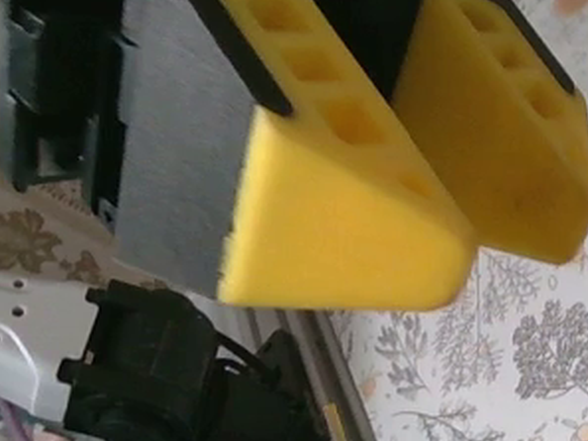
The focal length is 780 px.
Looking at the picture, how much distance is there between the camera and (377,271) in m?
0.120

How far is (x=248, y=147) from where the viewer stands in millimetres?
117

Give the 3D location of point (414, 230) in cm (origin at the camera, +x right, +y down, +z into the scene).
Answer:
(1.8, 0.2, 11.5)

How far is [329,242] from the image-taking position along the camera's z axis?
0.392ft

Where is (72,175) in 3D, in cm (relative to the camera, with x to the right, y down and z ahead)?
(-4.6, -0.9, 17.1)

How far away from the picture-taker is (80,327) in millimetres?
430

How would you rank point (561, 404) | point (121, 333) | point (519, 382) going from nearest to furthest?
1. point (561, 404)
2. point (519, 382)
3. point (121, 333)

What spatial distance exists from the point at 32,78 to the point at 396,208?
0.079 m

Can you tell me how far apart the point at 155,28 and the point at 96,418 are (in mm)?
331

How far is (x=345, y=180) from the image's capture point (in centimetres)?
11.4

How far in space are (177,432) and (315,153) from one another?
348 mm

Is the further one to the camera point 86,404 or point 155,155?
point 86,404

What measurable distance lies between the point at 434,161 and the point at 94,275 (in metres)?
0.654

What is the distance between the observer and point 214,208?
0.419ft

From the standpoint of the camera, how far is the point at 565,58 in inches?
18.55

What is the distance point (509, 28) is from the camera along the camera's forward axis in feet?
0.541

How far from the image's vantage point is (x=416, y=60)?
16.5 centimetres

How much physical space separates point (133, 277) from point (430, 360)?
0.428 m

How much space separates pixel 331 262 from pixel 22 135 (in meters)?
0.077

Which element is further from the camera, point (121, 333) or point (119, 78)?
point (121, 333)

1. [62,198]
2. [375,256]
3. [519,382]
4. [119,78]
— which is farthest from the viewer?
[62,198]

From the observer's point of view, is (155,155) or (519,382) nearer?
(155,155)

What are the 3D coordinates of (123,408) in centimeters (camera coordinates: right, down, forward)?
(-9.1, 10.1, 42.0)
